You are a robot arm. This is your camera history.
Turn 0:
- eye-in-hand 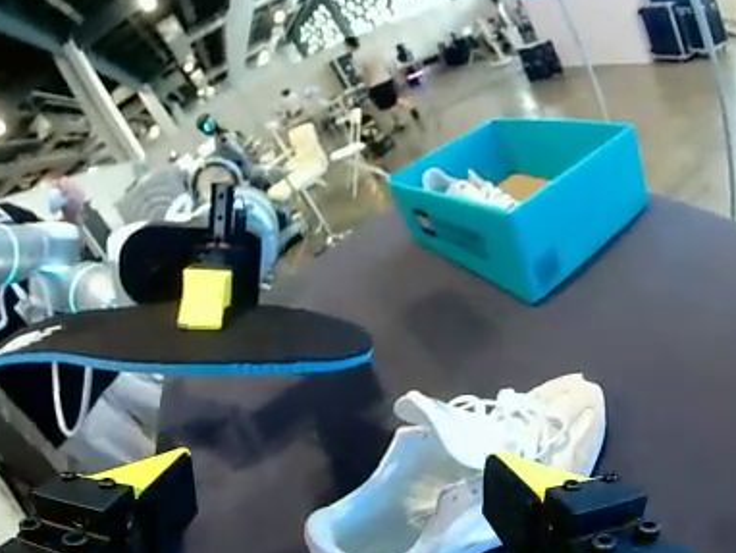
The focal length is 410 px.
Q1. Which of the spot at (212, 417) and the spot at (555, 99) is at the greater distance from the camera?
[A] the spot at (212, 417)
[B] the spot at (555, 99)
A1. [B] the spot at (555, 99)

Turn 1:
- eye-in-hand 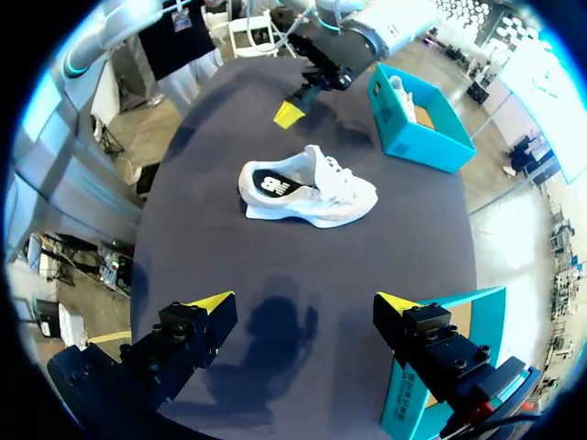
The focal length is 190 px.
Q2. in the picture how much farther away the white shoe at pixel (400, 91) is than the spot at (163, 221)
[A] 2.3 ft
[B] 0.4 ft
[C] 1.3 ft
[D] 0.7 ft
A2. [B] 0.4 ft

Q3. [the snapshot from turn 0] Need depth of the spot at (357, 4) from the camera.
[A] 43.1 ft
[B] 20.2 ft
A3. [B] 20.2 ft

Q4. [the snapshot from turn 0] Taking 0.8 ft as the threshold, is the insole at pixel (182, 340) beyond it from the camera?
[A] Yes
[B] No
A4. [B] No

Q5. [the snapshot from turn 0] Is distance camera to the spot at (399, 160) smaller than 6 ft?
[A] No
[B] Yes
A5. [A] No

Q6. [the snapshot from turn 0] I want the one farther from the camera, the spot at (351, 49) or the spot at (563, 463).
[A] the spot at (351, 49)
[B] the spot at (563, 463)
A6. [A] the spot at (351, 49)

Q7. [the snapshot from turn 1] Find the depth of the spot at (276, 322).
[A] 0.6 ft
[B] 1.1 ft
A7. [B] 1.1 ft

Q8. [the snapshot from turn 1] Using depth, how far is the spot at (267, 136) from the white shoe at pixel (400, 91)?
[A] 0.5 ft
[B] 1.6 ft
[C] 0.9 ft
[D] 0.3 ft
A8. [B] 1.6 ft

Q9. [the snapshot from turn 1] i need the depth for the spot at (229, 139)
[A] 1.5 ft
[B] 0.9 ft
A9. [A] 1.5 ft

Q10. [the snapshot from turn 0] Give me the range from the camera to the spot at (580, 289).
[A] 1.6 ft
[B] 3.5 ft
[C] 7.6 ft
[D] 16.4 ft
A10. [A] 1.6 ft

